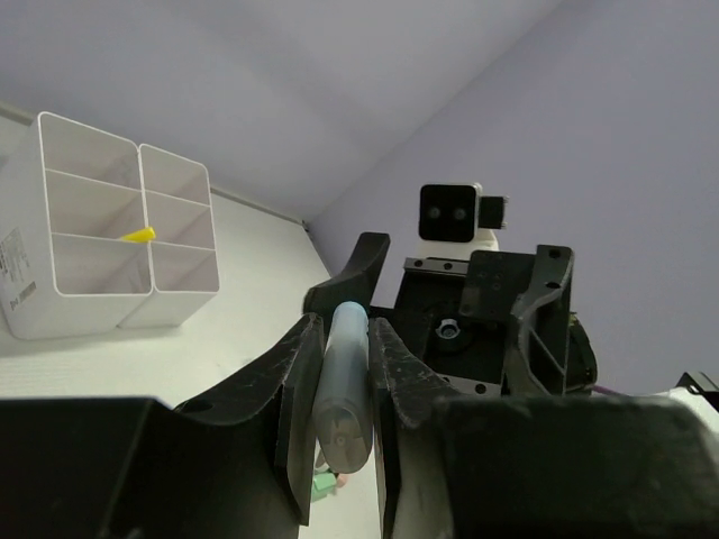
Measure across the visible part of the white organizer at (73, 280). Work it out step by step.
Real size ~ 19.4 cm
Edge pixels: (61, 118), (79, 334)
Apparent size = sqrt((79 - 61)**2 + (334 - 118)**2) = 217 px
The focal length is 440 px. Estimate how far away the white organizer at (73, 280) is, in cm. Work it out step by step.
Depth = focal length * real size / apparent size = 440 * 19.4 / 217 = 39.3 cm
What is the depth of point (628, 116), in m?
0.772
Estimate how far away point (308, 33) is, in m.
0.666
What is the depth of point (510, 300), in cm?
25.6
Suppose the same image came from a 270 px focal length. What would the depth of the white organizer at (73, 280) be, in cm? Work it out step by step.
Depth = focal length * real size / apparent size = 270 * 19.4 / 217 = 24.1 cm
